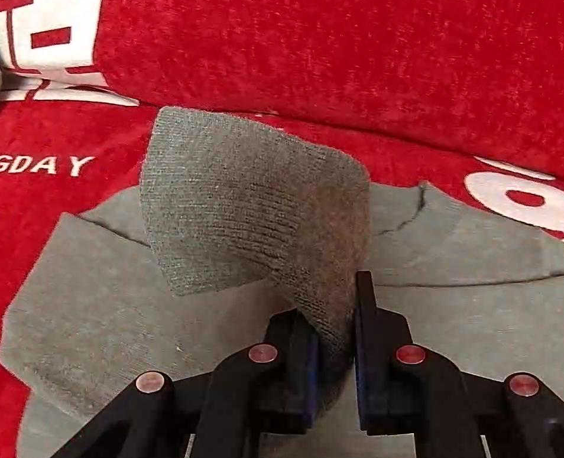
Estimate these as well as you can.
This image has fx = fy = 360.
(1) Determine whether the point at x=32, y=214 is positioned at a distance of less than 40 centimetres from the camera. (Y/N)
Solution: Y
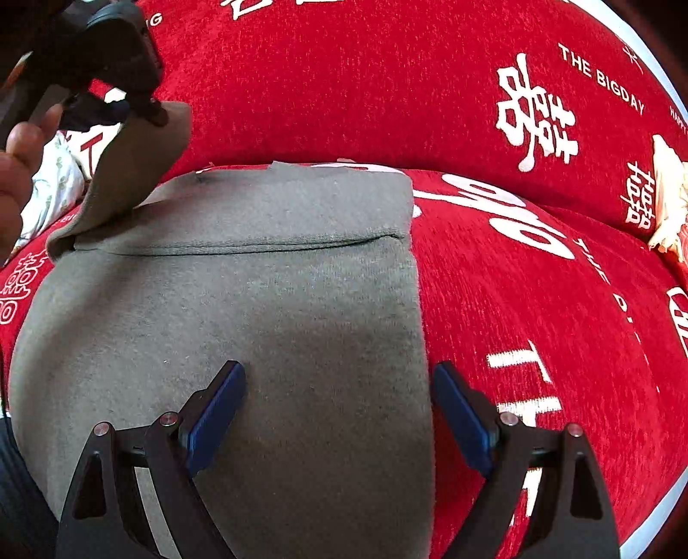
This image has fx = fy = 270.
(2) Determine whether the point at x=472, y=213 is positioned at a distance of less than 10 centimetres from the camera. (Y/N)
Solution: N
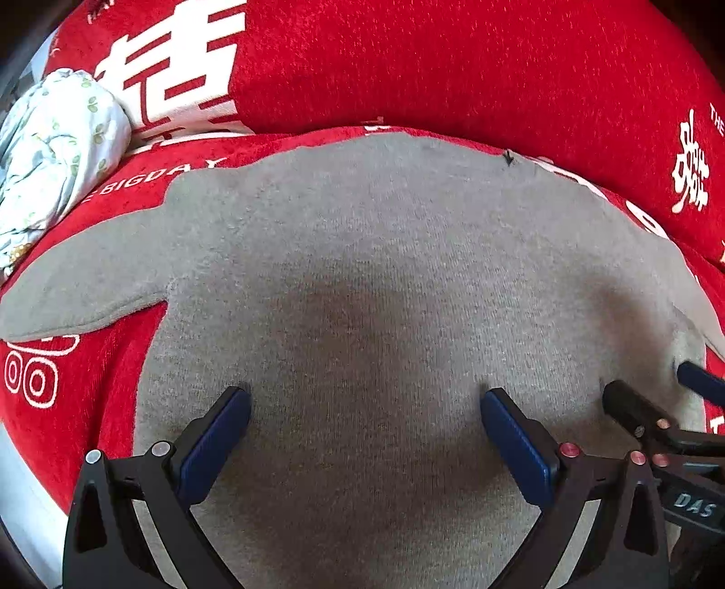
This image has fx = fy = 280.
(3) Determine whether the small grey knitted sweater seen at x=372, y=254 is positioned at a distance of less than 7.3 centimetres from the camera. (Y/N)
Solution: N
